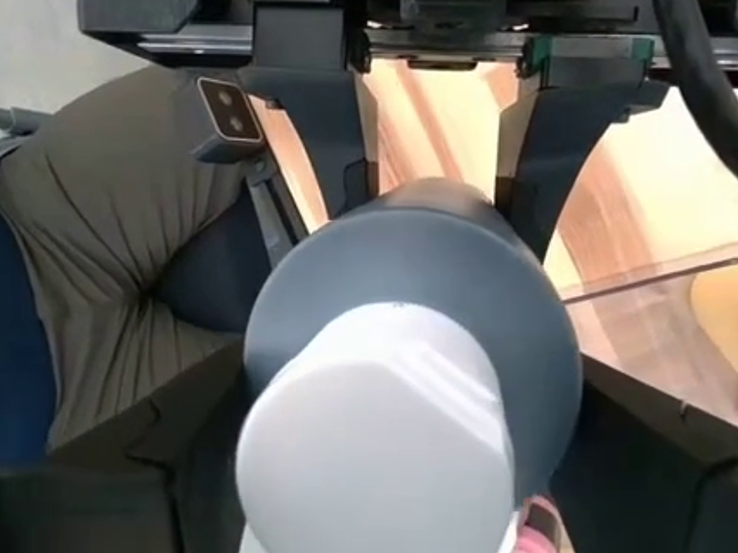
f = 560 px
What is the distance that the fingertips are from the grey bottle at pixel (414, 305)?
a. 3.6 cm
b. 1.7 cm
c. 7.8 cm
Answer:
a
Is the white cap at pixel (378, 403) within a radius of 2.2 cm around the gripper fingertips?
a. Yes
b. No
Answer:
b
